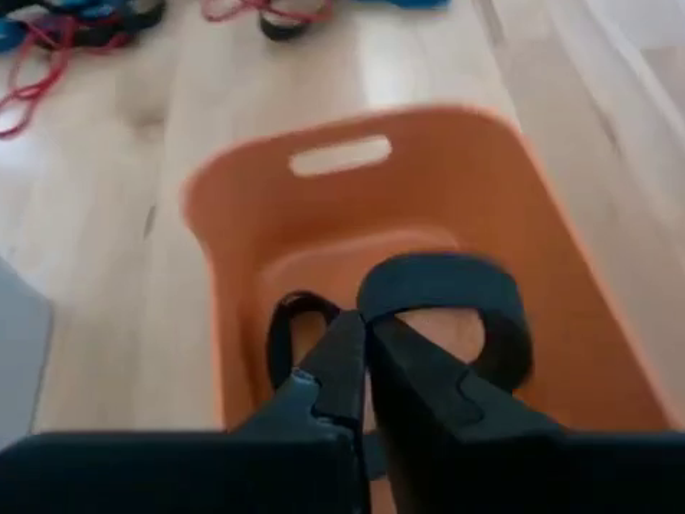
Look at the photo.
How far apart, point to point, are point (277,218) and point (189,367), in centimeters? 8.9
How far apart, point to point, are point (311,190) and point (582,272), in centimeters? 12.3
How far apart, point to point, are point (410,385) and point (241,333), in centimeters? 15.8
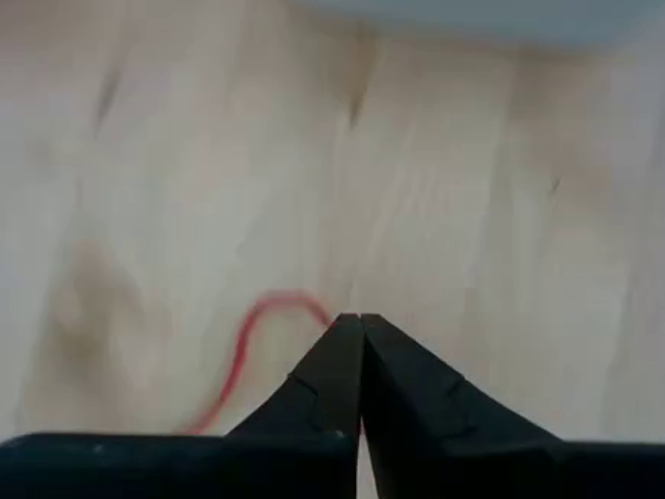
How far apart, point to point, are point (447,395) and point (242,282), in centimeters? 10.5
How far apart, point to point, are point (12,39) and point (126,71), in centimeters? 4.5
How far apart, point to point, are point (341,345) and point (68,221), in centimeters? 12.3
